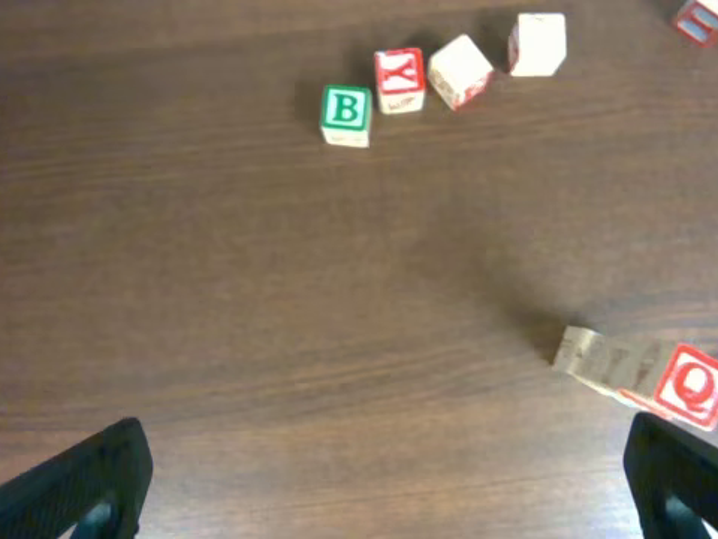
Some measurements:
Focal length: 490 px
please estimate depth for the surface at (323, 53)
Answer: 355 millimeters.
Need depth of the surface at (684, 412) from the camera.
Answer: 203 millimeters.
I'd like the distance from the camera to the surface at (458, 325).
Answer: 332 millimeters.
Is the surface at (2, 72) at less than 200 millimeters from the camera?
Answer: No.
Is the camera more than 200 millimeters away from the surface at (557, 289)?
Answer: Yes.
